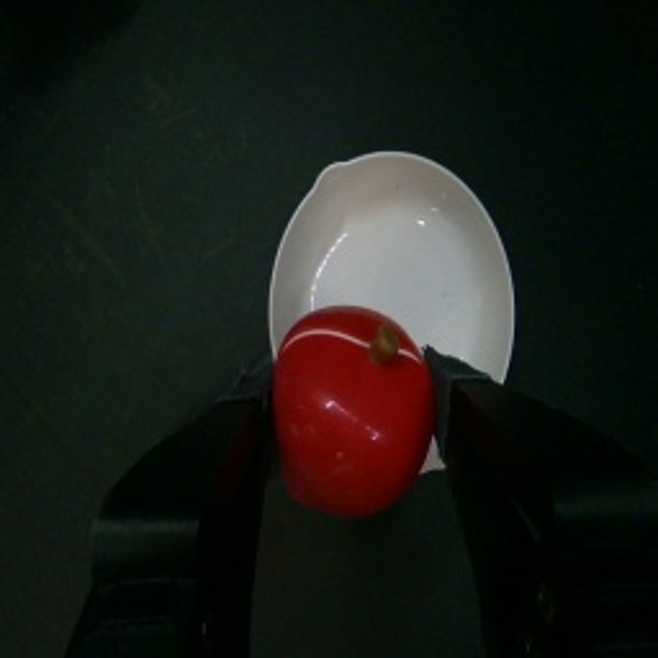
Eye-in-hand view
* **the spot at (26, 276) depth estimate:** 225 millimeters.
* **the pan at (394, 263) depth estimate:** 209 millimeters.
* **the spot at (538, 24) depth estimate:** 225 millimeters.
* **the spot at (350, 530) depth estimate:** 206 millimeters.
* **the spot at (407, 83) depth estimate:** 226 millimeters.
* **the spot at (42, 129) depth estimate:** 233 millimeters.
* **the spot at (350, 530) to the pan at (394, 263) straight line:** 105 millimeters.
